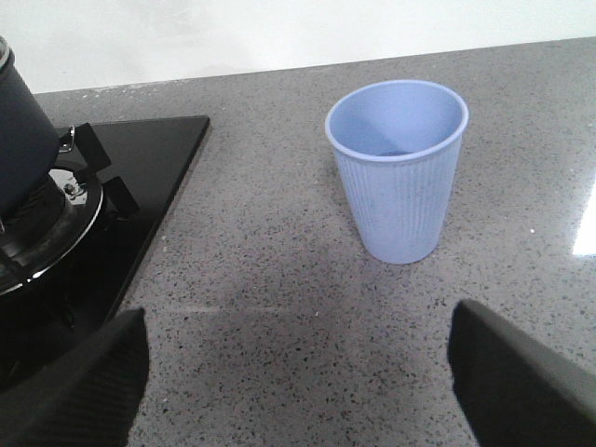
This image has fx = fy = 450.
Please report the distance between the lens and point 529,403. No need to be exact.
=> 0.08 m.
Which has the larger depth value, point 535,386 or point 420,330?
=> Point 420,330.
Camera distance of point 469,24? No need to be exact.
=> 0.50 m.
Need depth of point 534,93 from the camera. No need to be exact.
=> 0.44 m.
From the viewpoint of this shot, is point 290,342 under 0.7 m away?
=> Yes.
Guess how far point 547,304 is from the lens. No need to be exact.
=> 0.28 m.
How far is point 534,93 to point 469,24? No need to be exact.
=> 0.12 m.
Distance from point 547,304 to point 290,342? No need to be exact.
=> 0.16 m.
